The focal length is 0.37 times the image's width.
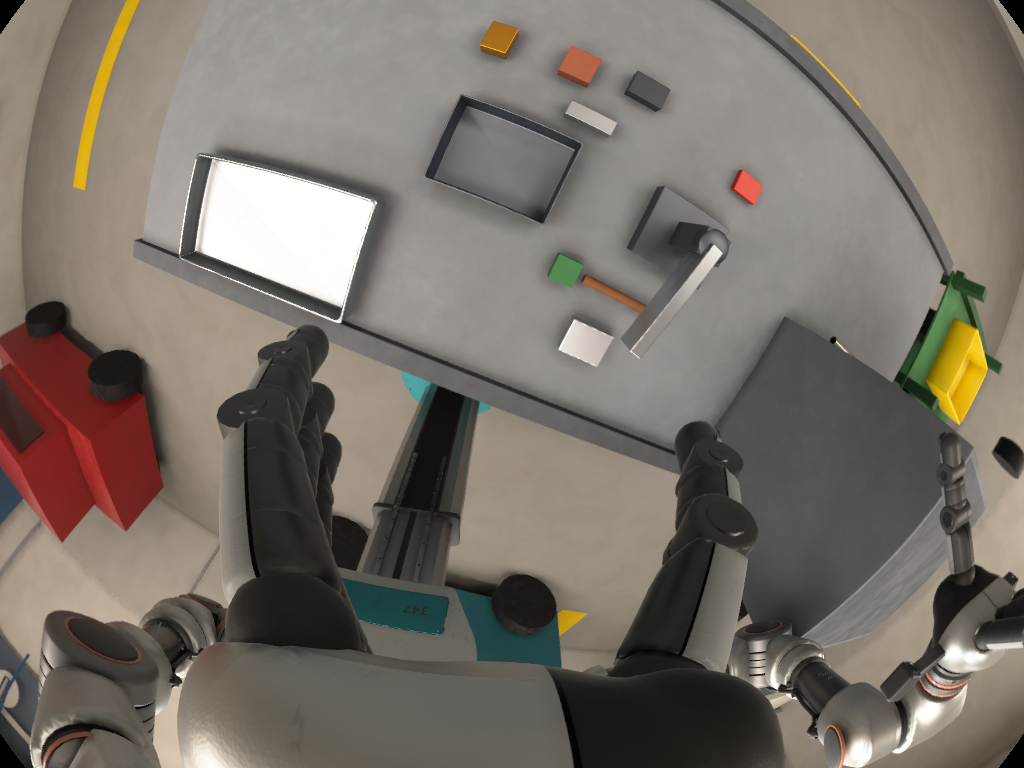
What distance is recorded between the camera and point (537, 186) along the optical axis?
60.7 centimetres

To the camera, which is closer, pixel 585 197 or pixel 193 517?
pixel 585 197

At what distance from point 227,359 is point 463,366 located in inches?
69.31

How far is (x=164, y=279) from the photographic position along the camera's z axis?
1.45 metres

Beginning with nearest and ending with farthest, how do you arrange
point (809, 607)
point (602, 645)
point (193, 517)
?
1. point (809, 607)
2. point (193, 517)
3. point (602, 645)

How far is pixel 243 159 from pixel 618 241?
81.1 cm

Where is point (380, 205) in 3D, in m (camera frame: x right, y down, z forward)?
(-0.235, -0.319, 0.588)

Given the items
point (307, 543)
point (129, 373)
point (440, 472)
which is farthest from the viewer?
point (129, 373)

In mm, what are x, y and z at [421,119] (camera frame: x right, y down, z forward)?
(-165, -481, 549)

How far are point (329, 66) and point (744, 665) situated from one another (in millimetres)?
1254

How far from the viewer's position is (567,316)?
0.72 meters

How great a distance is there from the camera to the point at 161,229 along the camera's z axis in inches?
23.47

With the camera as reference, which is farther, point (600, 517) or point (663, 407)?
point (600, 517)

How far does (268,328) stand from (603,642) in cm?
384.8

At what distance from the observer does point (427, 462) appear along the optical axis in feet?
3.37

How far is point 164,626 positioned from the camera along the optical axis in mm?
226

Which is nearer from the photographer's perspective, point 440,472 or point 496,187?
point 496,187

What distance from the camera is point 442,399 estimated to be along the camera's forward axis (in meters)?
1.35

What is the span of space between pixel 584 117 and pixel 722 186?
30.8cm

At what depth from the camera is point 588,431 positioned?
0.82 m

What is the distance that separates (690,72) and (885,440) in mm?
746

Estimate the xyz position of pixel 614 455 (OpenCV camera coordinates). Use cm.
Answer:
(55.0, 38.4, 193.1)

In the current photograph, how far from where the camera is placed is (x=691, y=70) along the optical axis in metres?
0.48
